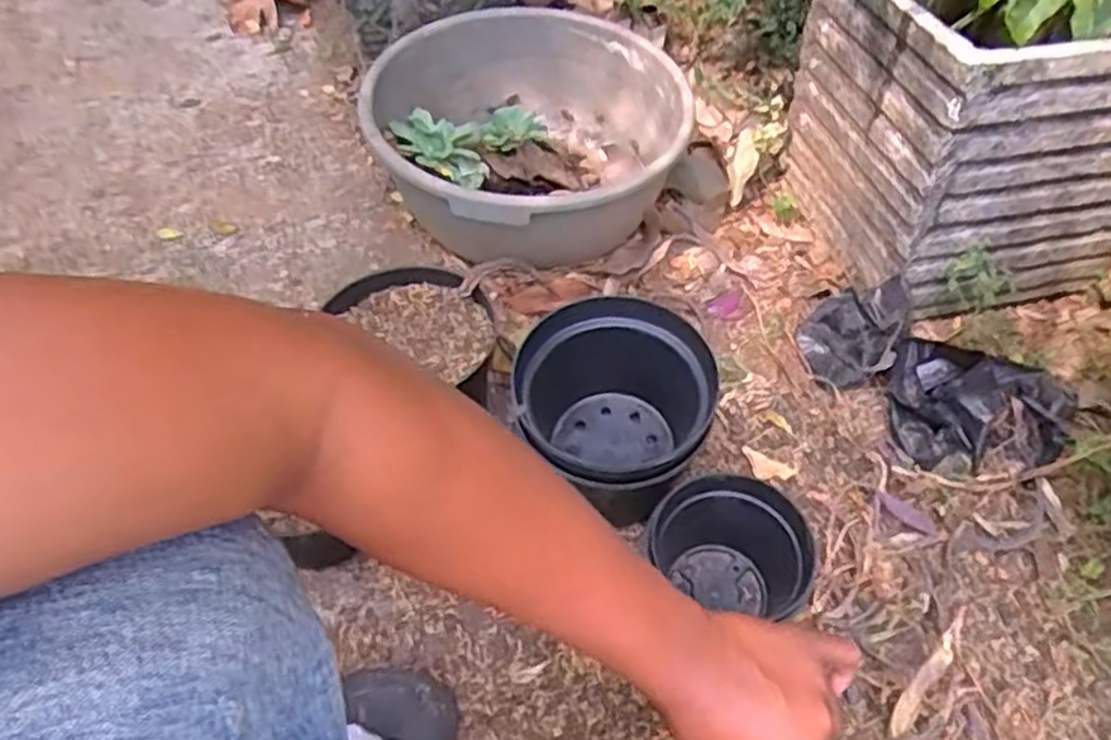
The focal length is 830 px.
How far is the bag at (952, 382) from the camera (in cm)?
86.8
